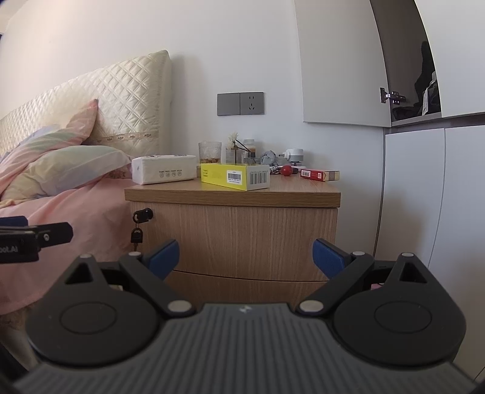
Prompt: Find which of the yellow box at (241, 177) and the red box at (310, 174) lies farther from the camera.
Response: the red box

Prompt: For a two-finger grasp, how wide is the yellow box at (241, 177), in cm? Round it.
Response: around 4 centimeters

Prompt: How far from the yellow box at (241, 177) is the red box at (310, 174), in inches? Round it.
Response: around 8 inches

